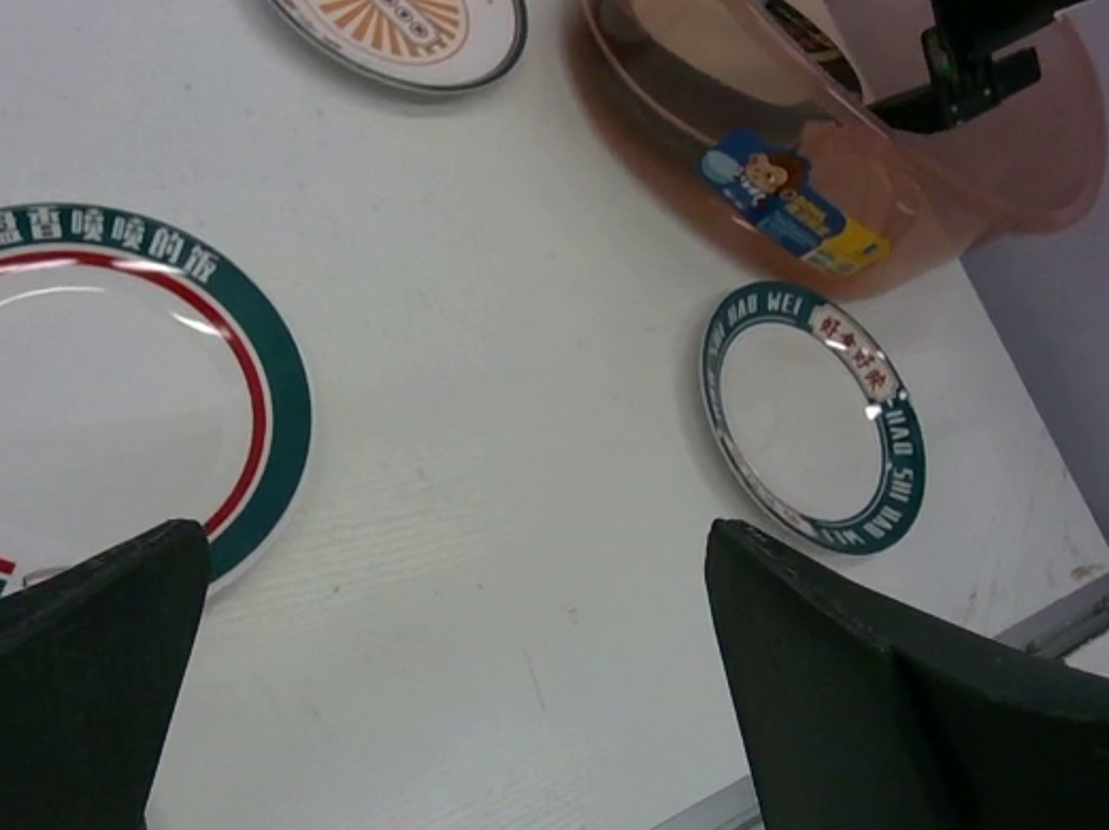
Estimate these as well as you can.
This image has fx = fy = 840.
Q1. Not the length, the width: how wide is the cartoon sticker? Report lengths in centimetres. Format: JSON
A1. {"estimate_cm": 4.6}

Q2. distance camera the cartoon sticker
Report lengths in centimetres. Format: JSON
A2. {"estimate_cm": 53.7}

